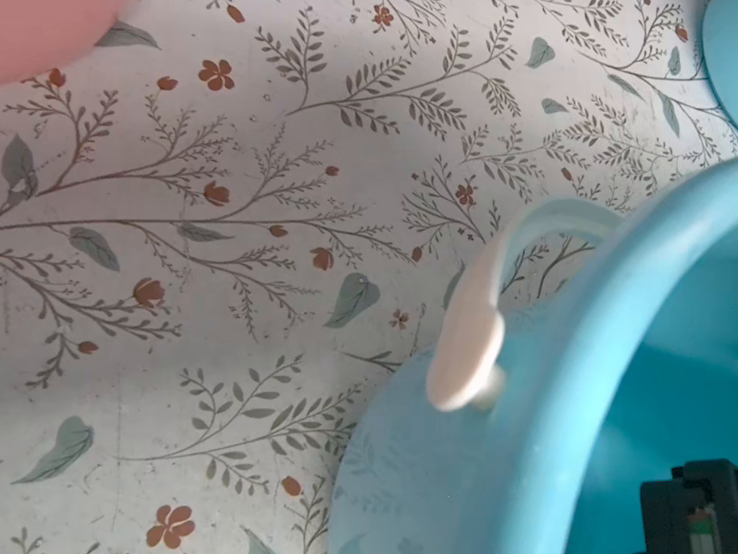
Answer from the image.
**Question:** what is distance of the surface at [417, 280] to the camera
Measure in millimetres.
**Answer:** 288 millimetres

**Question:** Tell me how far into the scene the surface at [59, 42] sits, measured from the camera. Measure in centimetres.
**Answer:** 25.2 centimetres

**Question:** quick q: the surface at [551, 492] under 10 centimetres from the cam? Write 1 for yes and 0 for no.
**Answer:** 1

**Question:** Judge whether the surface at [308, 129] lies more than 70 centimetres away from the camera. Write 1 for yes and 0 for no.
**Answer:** 0

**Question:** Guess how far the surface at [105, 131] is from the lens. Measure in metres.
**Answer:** 0.267 metres

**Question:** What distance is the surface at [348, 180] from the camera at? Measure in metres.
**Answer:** 0.293 metres

